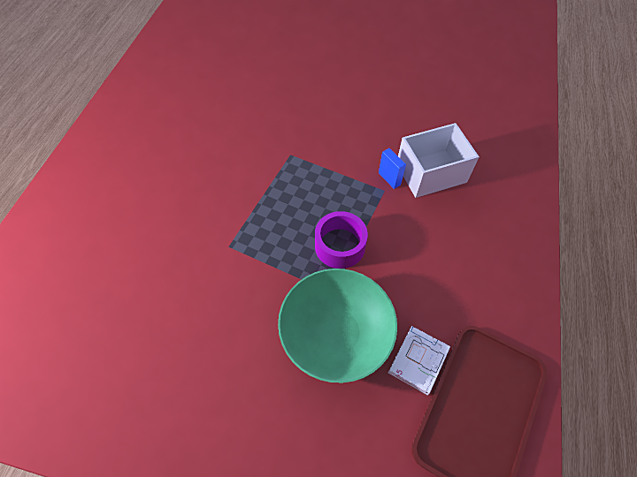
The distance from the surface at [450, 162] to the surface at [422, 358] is 437mm.
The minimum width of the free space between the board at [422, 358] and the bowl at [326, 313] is 26mm.
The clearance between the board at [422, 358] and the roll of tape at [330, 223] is 154mm.
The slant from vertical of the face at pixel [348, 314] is 87 degrees.
